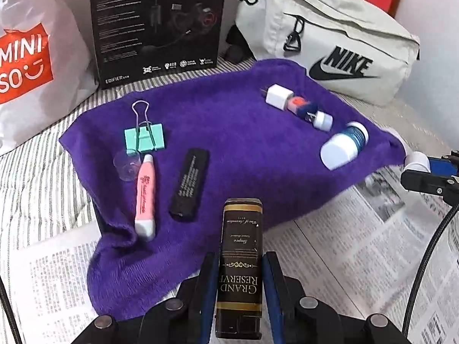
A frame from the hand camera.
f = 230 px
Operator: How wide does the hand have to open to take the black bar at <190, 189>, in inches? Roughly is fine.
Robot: Something like 1 in.
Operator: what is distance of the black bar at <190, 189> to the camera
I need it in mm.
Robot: 197 mm or so.
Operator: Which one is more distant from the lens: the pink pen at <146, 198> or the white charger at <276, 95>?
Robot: The more distant is the white charger.
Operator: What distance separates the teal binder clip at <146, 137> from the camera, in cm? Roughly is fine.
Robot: Somewhere near 23 cm.
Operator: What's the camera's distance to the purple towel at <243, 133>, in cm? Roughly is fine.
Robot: Roughly 27 cm.
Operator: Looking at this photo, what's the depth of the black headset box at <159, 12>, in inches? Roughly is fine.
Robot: 10 in, roughly.
